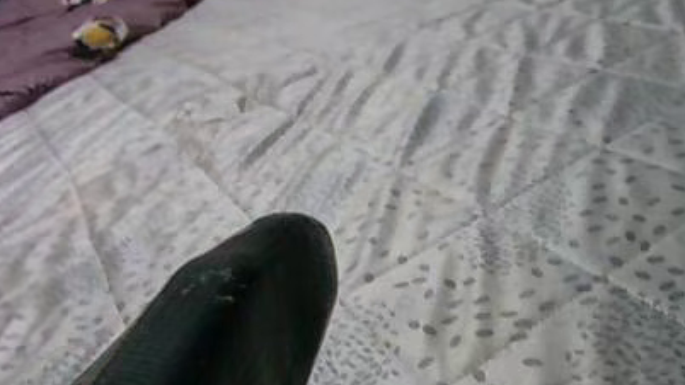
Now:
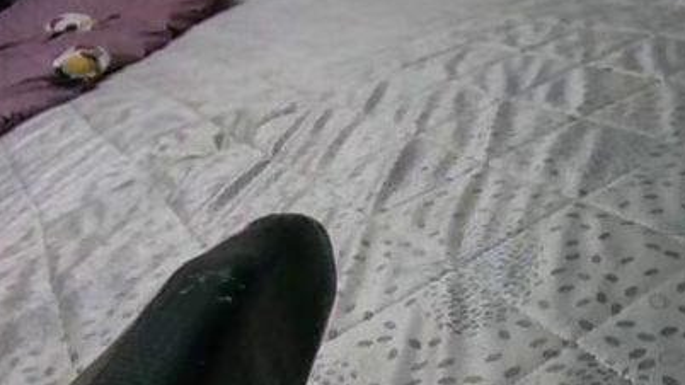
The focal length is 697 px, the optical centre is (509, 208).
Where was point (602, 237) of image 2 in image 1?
[628, 181]
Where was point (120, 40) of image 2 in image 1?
[135, 11]
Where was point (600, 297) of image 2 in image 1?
[629, 235]
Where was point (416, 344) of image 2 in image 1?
[451, 284]
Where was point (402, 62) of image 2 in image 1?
[419, 23]
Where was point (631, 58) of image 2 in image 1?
[649, 12]
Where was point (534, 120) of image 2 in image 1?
[554, 73]
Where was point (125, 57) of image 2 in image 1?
[142, 27]
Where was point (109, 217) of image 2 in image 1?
[142, 178]
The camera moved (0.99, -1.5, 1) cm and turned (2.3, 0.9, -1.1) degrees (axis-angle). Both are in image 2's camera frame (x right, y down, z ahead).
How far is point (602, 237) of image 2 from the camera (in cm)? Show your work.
Same point in image 1: (628, 181)
Lens distortion: small
With the camera's turn undone = (628, 181) rotated by (-2.3, -0.9, 1.1) degrees = (617, 211)
Disparity in y = 211 - 237 = -26 px
Pixels from centre = 211 - 208 = 3 px
Depth = (focal length · move down - pixels from centre · move ahead) / disparity = (697 · (-1.5) - 3 · 1) / (-26) = (-1045.5 - 3) / (-26) = -1048.5 / (-26) = 40.3 cm
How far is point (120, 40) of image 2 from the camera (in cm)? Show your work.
Same point in image 1: (135, 11)
Lens distortion: small
With the camera's turn undone = (135, 11) rotated by (-2.3, -0.9, 1.1) degrees = (128, 32)
Disparity in x = 128 - 120 = 8 px, too small to triangulate
Depth by eye ≈ 111.2 cm
